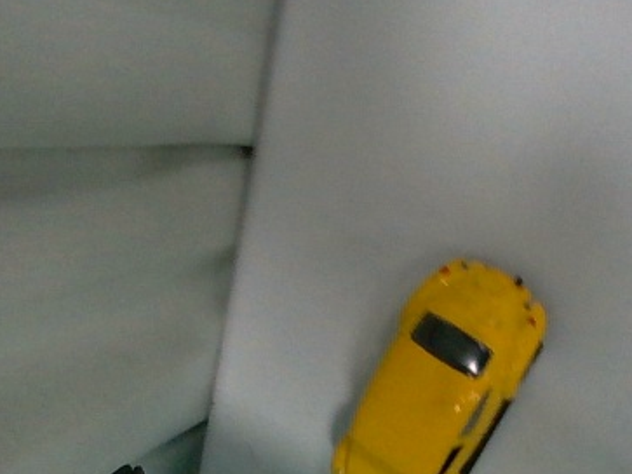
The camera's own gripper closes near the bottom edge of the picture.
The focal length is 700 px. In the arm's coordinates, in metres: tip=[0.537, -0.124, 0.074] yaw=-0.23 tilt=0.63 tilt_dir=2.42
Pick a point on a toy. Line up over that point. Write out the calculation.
Toy: pixel (443, 398)
Spot straight below the gripper: (622, 308)
Offset right in the picture ≈ -0.043 m
Offset up in the picture ≈ -0.027 m
Picture right, in the arm's axes = (cos(yaw), sin(yaw)) = (cos(-0.23), sin(-0.23)) = (0.974, -0.228)
Picture up, in the arm's axes = (-sin(yaw), cos(yaw)) = (0.228, 0.974)
Move = offset right · picture right + offset up · picture up = -0.043 · (0.974, -0.228) + (-0.027) · (0.228, 0.974) = (-0.048, -0.016) m
Goal = tip + move = (0.537, -0.124) + (-0.048, -0.016) = (0.489, -0.140) m
Distance to move = √((-0.048)² + (-0.016)²) = 0.051 m
Lined up to begin with (within 0.02 m)? 0.051 ≥ 0.02, so no
